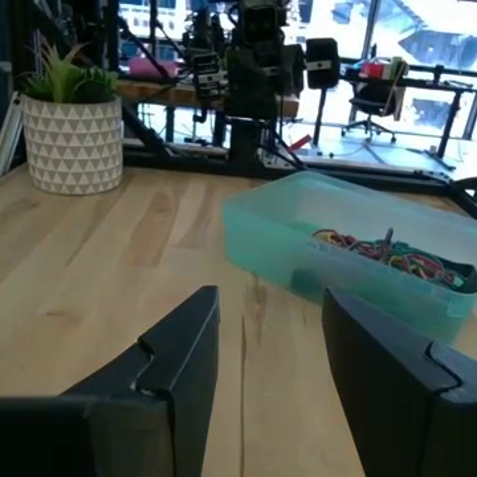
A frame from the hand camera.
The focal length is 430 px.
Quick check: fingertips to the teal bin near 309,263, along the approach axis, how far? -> Approximately 26.5 cm.
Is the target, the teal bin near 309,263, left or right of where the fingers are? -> Right.
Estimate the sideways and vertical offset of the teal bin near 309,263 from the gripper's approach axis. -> Right: 5.2 cm and down: 10.5 cm.
